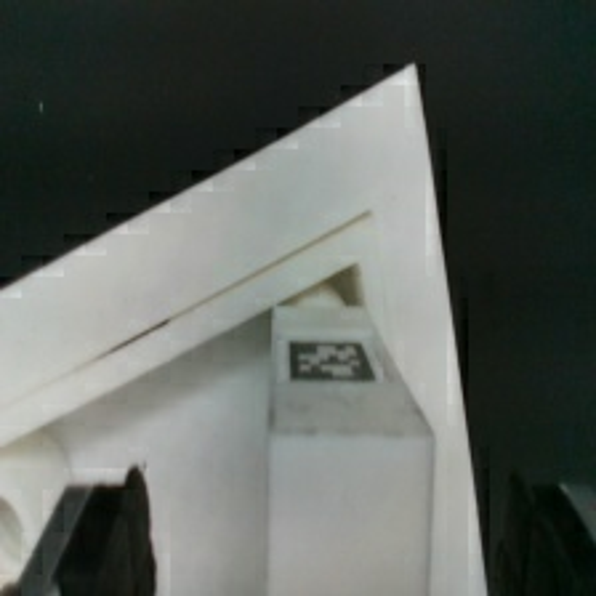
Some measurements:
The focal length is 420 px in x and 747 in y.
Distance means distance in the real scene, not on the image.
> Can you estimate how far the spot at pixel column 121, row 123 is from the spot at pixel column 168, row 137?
About 1.7 centimetres apart.
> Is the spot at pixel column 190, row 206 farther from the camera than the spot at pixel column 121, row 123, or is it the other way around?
My answer is the spot at pixel column 121, row 123.
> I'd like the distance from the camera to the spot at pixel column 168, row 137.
Around 15.7 centimetres.
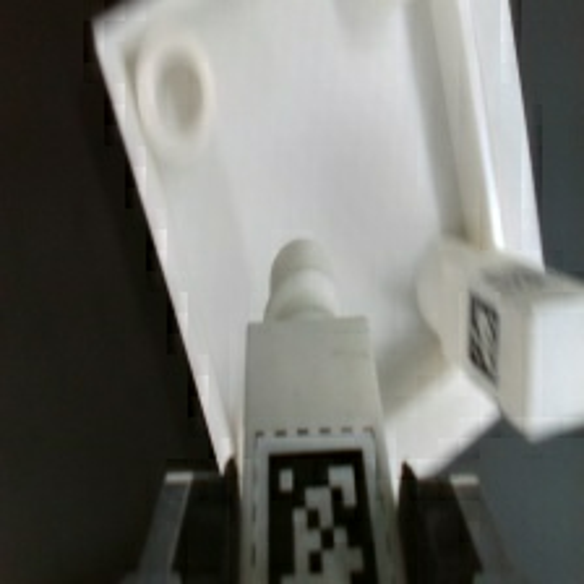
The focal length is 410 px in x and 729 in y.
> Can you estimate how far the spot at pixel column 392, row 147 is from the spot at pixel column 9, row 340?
About 20.7 centimetres apart.
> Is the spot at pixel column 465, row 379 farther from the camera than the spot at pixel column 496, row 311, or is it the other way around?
My answer is the spot at pixel column 465, row 379.
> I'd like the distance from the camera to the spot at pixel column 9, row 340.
Around 20.5 centimetres.
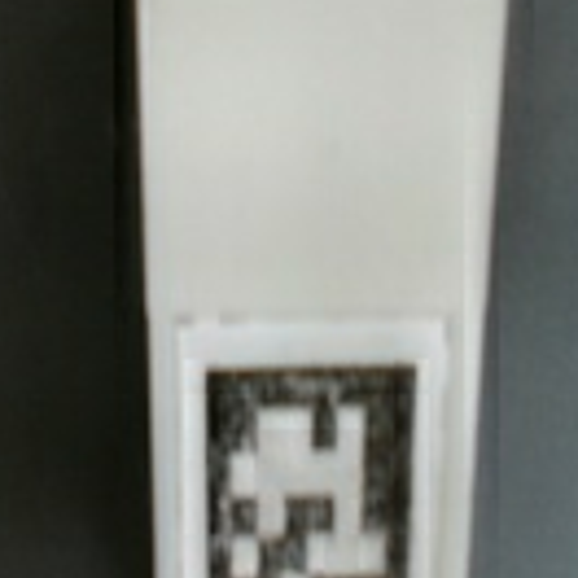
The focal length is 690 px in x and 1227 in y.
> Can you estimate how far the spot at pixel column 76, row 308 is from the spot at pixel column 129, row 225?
About 0.9 centimetres apart.
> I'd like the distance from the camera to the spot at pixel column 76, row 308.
Around 9.0 centimetres.
